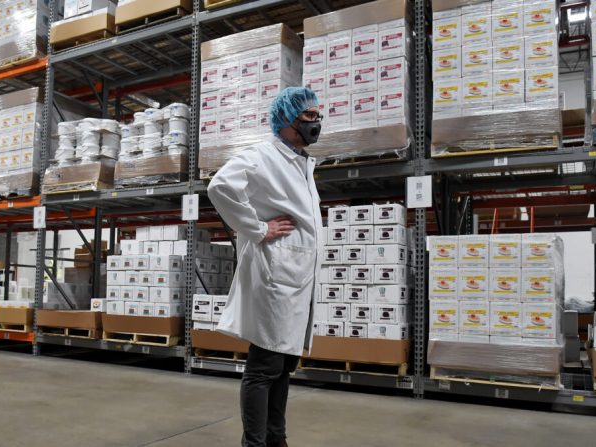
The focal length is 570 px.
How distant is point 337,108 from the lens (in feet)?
17.3

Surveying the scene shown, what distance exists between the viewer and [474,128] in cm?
477

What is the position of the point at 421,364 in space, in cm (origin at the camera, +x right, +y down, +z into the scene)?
(108, 123, 499)

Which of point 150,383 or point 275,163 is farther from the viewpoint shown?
point 150,383

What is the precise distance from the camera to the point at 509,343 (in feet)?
14.7

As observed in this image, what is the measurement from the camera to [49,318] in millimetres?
7258

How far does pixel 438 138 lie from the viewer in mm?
4918

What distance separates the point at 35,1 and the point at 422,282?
6502mm

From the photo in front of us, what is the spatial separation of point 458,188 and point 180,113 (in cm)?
324

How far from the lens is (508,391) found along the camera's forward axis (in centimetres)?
450

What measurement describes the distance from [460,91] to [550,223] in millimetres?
6184

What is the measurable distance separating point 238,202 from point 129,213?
23.8ft

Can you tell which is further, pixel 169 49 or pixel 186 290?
pixel 169 49

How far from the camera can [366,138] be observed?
16.8 ft

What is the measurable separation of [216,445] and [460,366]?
2.20m

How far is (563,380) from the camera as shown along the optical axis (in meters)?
4.99

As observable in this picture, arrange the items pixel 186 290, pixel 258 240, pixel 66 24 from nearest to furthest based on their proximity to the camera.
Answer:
pixel 258 240
pixel 186 290
pixel 66 24

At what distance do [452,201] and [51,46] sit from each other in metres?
5.73

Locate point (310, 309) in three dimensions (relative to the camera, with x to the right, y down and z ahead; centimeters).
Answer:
(6, 40, 265)

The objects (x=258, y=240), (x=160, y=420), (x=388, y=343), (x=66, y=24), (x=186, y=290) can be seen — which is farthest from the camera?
(x=66, y=24)

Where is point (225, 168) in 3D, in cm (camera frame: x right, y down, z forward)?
(-31, -24, 246)

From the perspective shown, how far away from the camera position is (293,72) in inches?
232

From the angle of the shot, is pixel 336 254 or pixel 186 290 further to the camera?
pixel 186 290
